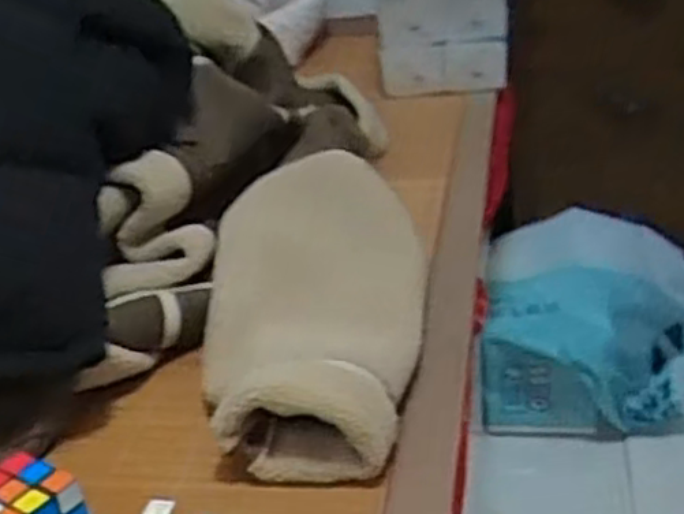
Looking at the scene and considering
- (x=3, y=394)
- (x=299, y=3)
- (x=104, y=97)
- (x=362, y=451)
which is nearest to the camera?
(x=362, y=451)

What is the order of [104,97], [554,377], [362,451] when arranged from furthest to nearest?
[554,377] → [104,97] → [362,451]

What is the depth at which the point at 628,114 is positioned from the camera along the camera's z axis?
4.963 ft

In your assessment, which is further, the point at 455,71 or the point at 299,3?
the point at 299,3

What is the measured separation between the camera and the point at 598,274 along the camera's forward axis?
1547 millimetres

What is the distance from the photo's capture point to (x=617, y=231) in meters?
1.580

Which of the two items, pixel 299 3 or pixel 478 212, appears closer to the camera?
pixel 478 212

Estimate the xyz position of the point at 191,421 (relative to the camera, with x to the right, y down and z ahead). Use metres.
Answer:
(-0.122, 0.134, 0.776)

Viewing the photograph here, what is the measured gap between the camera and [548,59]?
4.725 feet

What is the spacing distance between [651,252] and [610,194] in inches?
4.69

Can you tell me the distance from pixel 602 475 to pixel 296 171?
821 millimetres

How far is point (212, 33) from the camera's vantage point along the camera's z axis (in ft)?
3.691

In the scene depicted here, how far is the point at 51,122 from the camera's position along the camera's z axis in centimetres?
93.2

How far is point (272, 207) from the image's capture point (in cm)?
88.8

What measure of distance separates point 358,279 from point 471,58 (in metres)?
0.619

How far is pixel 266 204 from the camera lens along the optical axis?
0.888 meters

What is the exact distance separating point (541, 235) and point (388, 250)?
0.685 meters

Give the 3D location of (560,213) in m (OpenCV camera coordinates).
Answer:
(0.362, -0.071, 1.564)

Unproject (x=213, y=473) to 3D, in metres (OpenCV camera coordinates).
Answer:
(-0.098, 0.165, 0.726)

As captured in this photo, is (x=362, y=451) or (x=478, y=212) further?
(x=478, y=212)

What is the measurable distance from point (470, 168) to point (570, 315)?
27.4cm

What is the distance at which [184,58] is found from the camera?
41.04 inches

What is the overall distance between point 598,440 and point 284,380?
893 millimetres
